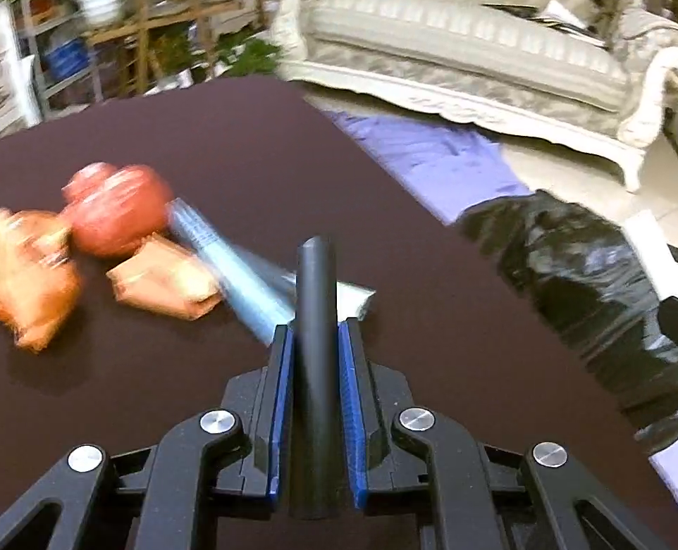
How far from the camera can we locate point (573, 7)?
4.993 feet

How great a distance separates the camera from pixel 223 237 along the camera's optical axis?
0.234 meters

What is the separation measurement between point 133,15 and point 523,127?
1.451 meters

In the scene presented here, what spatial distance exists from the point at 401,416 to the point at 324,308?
0.159ft

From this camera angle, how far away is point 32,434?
0.141 metres

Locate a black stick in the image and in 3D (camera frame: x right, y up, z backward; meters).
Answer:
[315, 322], at (-0.007, -0.013, -0.121)

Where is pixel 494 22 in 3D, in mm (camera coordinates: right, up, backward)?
(584, 900, -1307)

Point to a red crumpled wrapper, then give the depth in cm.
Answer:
[116,209], 18.9 cm

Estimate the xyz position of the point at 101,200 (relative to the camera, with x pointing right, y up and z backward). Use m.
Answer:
(-0.118, 0.035, -0.189)

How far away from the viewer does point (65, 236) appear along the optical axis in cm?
21.3

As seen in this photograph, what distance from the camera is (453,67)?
143.0 cm

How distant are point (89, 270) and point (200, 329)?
7.9 centimetres

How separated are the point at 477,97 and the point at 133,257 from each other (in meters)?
1.569

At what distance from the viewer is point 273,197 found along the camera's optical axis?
26.2 cm

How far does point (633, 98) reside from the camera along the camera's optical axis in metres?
1.235

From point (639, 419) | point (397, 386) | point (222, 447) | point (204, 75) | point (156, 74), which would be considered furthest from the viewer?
point (204, 75)

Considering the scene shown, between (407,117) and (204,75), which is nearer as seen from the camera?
(204,75)

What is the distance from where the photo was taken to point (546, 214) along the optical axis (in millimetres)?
394

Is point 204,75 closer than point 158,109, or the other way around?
point 158,109
